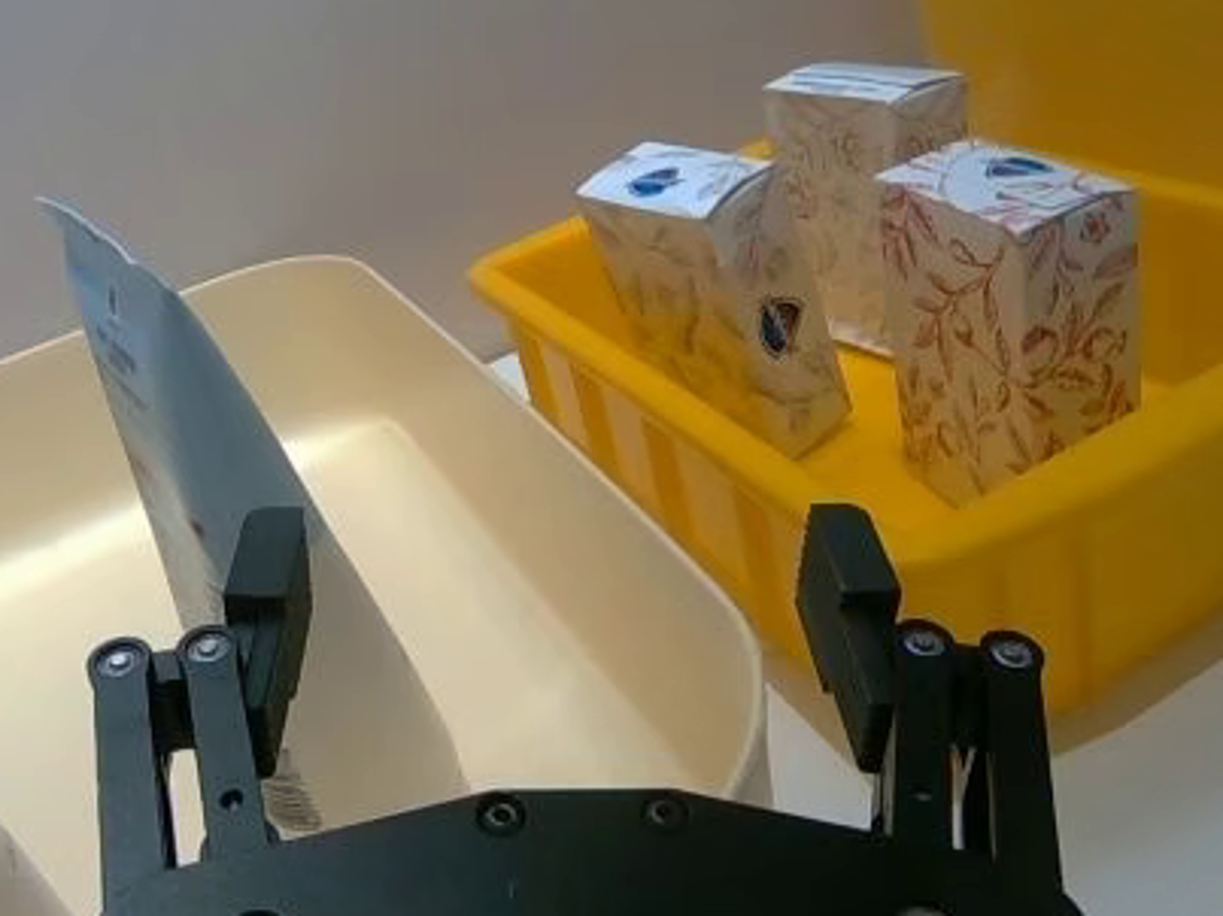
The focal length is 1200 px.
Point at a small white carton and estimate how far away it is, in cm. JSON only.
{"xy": [711, 277], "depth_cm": 35.5}
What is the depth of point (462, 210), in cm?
50.7
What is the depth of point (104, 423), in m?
0.463
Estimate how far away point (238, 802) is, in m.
0.141
